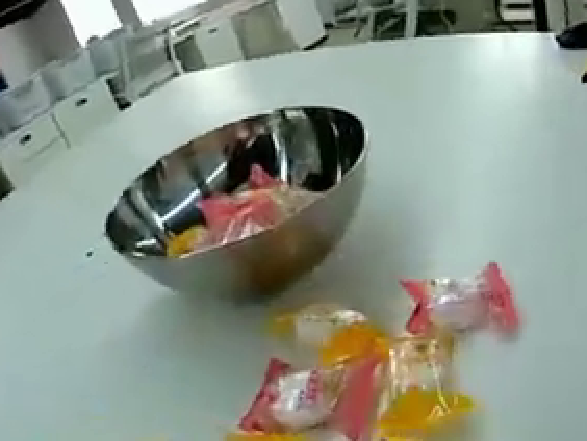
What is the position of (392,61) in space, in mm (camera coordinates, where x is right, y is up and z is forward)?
(175, 279, 721)

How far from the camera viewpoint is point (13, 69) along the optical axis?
18.398ft

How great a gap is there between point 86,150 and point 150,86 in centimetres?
190.0

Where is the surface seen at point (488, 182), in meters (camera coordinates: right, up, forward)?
(0.169, 0.034, 0.354)

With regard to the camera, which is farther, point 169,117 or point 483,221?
point 169,117

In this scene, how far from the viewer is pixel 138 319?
349 mm

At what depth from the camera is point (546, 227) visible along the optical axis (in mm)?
287

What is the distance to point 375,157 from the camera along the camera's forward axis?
1.481 ft

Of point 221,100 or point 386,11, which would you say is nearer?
point 221,100

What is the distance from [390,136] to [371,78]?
0.24m

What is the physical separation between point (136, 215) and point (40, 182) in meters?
0.69

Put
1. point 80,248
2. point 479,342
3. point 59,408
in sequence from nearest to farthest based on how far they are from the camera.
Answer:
point 479,342
point 59,408
point 80,248

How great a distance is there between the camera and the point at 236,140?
38.9 centimetres

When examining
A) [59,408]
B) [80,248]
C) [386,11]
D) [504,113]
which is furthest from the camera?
[386,11]

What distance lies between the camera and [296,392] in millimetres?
219

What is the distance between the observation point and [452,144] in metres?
0.42

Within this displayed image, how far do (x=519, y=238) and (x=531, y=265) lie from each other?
2.9 centimetres

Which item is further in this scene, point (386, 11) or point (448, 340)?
point (386, 11)

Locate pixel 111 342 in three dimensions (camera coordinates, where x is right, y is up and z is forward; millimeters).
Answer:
(-152, -101, 334)

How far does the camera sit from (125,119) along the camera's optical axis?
3.342ft

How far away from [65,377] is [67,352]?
3.1 cm

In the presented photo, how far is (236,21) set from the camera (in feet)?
11.07

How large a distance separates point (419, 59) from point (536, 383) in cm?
61.6
